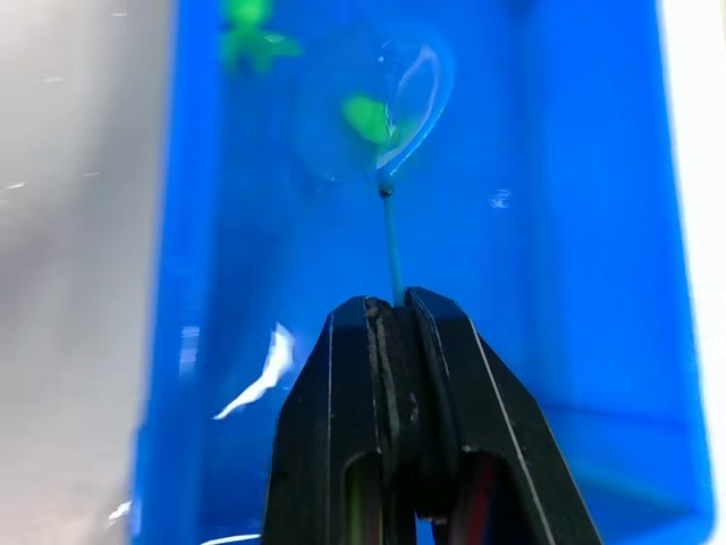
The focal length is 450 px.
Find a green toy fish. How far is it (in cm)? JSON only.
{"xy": [365, 117], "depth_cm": 15.8}
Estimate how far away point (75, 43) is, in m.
0.146
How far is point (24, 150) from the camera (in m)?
0.138
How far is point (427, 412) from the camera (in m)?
0.062
